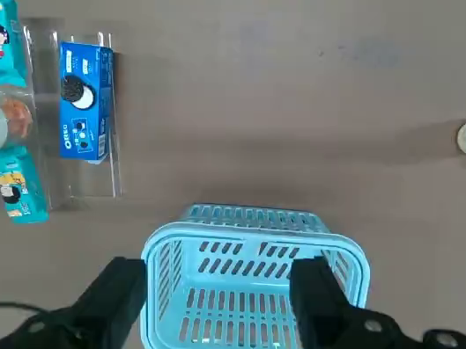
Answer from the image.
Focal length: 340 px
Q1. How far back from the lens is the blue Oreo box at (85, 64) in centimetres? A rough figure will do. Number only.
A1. 50

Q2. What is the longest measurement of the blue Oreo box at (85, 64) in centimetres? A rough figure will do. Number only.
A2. 17

